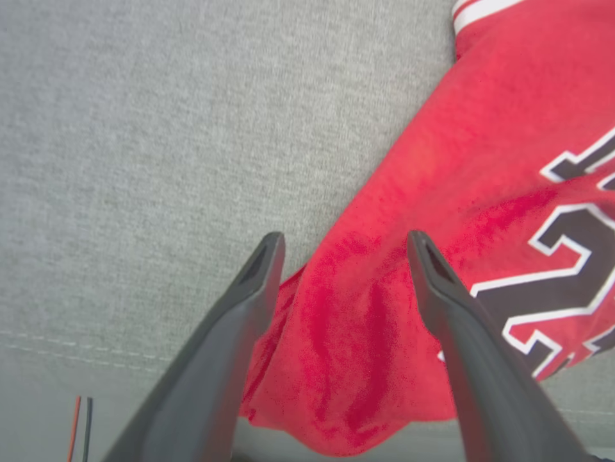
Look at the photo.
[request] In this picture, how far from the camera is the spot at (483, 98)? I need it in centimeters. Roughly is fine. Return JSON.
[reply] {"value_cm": 13}
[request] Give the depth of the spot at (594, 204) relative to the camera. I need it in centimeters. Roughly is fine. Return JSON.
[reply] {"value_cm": 11}
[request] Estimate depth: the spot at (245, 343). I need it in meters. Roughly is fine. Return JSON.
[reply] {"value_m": 0.07}
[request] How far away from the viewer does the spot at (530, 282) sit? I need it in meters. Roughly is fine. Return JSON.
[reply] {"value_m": 0.11}
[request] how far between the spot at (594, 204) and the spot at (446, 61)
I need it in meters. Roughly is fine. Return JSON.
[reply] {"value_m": 0.10}
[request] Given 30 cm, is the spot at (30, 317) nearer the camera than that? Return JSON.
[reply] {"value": true}
